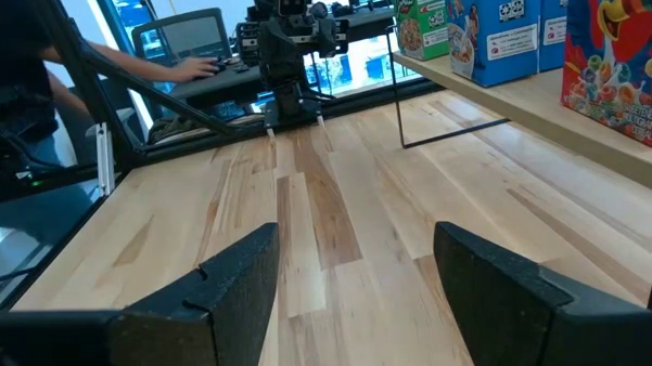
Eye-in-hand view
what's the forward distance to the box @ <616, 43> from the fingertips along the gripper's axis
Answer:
Roughly 79 mm.
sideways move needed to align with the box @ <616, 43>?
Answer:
Right: 124 mm.
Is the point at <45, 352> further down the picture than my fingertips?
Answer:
Yes.
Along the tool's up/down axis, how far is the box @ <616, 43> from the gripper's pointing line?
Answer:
Up: 57 mm.
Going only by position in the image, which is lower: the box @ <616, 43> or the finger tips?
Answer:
The finger tips.
